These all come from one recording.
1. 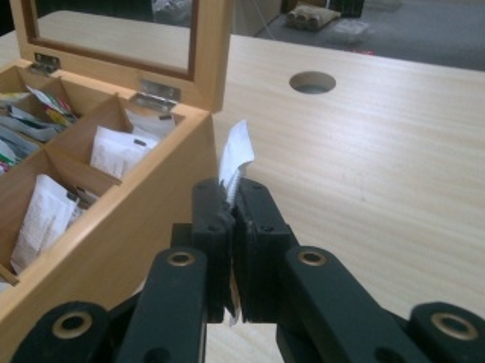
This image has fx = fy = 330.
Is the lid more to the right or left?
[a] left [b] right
a
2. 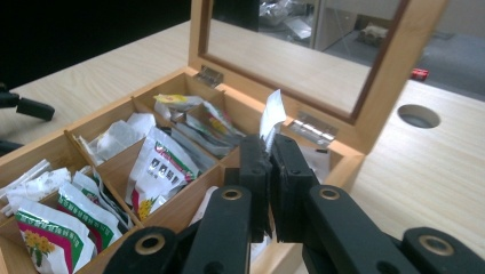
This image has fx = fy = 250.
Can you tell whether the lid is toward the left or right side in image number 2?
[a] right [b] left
a
